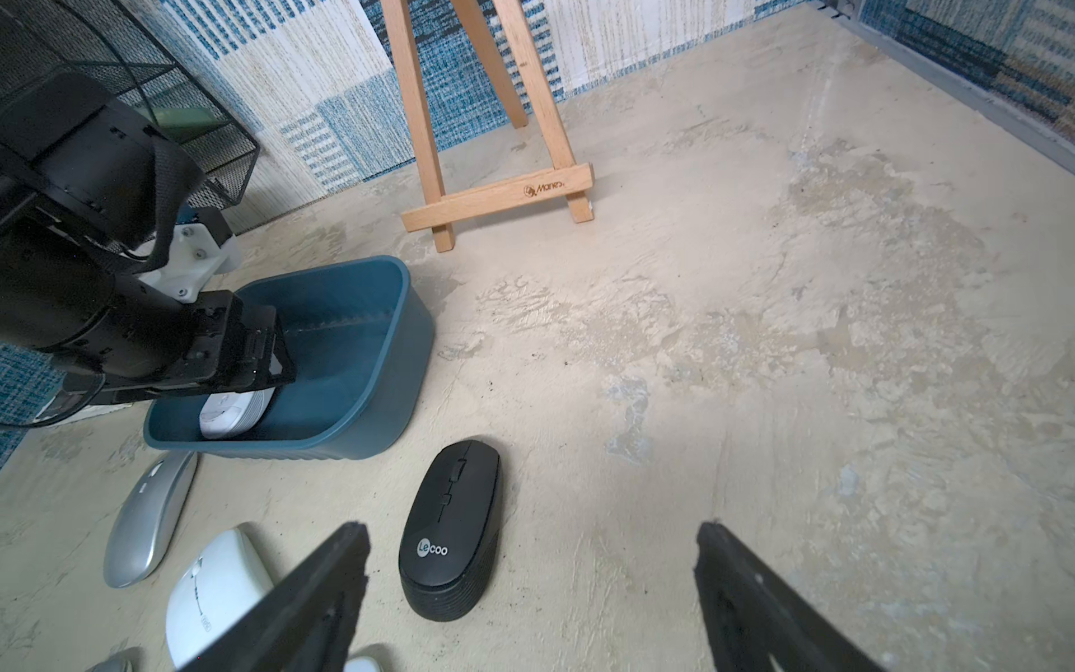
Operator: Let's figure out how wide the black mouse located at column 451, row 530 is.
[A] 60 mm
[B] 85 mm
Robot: A
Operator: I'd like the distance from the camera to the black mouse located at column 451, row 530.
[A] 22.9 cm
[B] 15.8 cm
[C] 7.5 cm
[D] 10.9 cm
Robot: A
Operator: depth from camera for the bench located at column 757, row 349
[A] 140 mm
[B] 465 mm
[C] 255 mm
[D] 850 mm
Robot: C
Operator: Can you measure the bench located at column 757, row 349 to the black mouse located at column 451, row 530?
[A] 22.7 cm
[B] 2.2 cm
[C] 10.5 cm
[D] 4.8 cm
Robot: A
